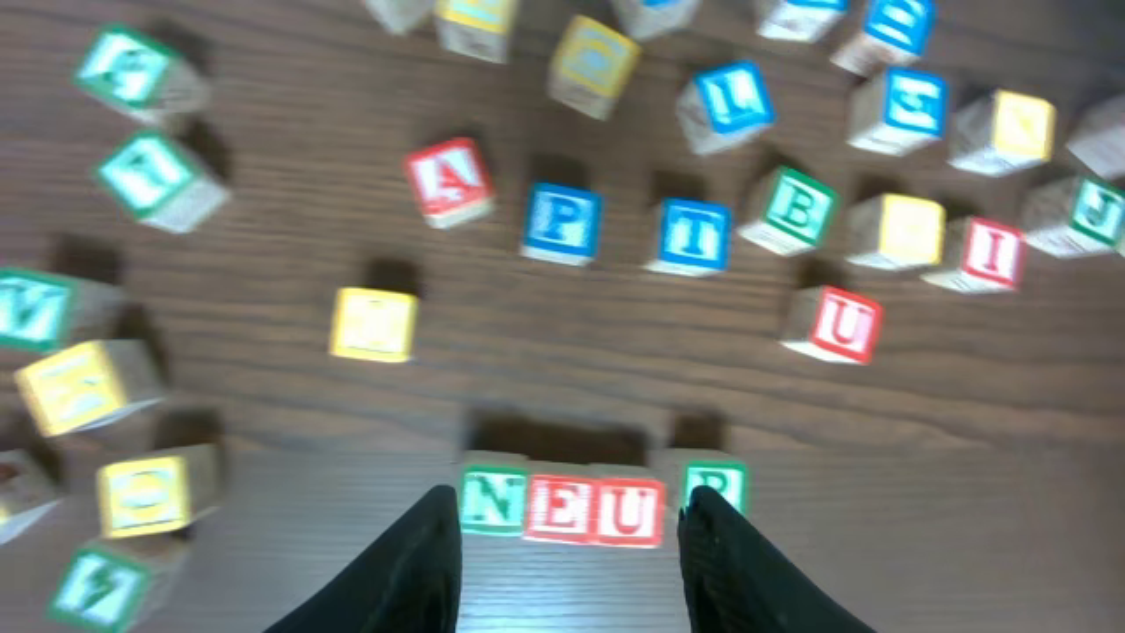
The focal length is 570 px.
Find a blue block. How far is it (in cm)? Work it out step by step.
Pixel: (565, 210)
Endpoints: (557, 262), (568, 189)
Apparent size = √((568 − 557)² + (262 − 189)²) = 74 px
Physical size ≈ 3.3 cm
Depth = focal length × physical size ÷ apparent size = 570 × 3.3 ÷ 74 = 25.4 cm
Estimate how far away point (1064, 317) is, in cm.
31.9
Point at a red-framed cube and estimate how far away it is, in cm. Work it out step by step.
Pixel: (447, 173)
Endpoints: (437, 146), (464, 222)
Apparent size = √((464 − 437)² + (222 − 146)²) = 81 px
Physical size ≈ 3.6 cm
Depth = focal length × physical size ÷ apparent size = 570 × 3.6 ÷ 81 = 25.3 cm
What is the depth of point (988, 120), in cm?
29.0
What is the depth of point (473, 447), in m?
0.278
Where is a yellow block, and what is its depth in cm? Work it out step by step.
Pixel: (373, 326)
Endpoints: (334, 320), (412, 330)
Apparent size = √((412 − 334)² + (330 − 320)²) = 79 px
Physical size ≈ 3.3 cm
Depth = focal length × physical size ÷ apparent size = 570 × 3.3 ÷ 79 = 23.8 cm
